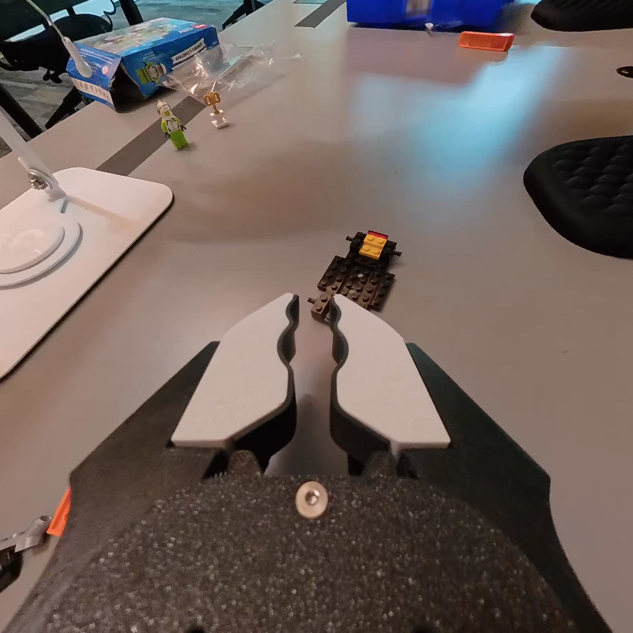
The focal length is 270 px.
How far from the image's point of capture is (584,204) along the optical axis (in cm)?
19.6

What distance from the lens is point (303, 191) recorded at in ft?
0.843

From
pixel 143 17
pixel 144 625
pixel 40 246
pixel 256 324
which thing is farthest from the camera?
pixel 143 17

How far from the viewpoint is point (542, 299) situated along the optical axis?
179mm

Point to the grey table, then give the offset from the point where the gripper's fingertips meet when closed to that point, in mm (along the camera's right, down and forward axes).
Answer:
(342, 164), offset (28, -148, 131)

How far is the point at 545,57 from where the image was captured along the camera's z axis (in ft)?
1.185

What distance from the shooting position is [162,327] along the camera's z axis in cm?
19.1

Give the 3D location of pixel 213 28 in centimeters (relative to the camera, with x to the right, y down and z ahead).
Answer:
(-15.7, -43.8, 40.3)

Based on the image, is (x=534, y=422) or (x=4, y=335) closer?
(x=534, y=422)

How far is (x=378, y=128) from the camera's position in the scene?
0.304 m

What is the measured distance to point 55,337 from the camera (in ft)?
0.632

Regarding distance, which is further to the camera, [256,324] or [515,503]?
[256,324]

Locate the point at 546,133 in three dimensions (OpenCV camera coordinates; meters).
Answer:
(0.237, -0.190, 0.275)

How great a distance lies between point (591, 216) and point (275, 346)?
24.8cm

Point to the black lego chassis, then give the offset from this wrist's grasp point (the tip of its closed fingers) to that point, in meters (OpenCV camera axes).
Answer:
[359, 274], offset (0.034, -0.023, 0.056)

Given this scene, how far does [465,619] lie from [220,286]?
20.4cm

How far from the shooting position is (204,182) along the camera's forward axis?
0.276 meters

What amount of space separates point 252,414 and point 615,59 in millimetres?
605

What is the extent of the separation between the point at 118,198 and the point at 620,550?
423 millimetres
